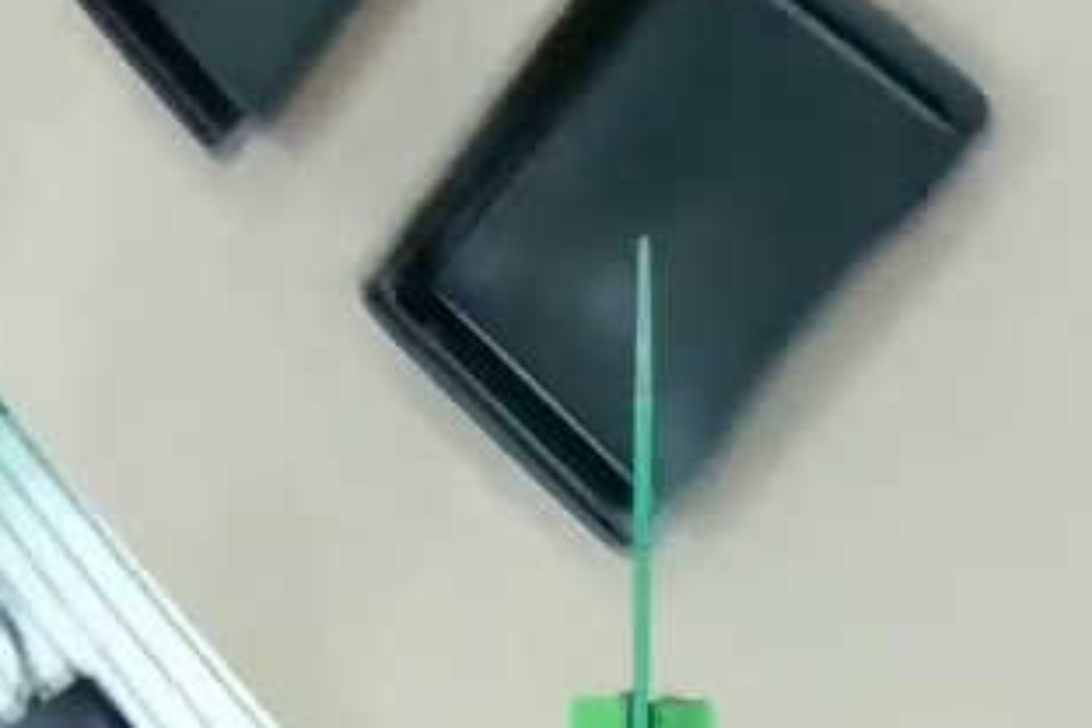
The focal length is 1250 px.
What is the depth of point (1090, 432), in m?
0.383
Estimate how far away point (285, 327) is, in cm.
49.4
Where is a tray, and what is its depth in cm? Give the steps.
Location: (715, 103)
Opposite edges: (510, 84), (803, 322)
Span in the image = sqrt((803 - 510)**2 + (322 - 84)**2) = 377 px
Physical span ~ 12.9 cm
Distance from the camera = focal length * physical span / span in the image = 1250 * 12.9 / 377 = 42.8 cm
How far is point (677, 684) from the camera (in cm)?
44.2
